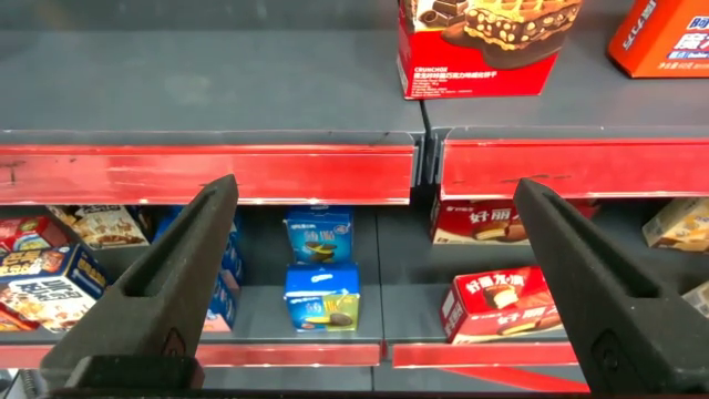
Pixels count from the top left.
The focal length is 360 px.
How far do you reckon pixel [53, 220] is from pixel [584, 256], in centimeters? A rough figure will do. 77 centimeters
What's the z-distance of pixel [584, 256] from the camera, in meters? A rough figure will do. 0.09 meters
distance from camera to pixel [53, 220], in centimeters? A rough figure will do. 61 centimeters
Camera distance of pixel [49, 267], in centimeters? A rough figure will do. 46 centimeters
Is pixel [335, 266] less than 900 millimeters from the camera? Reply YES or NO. YES
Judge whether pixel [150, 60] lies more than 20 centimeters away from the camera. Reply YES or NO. YES
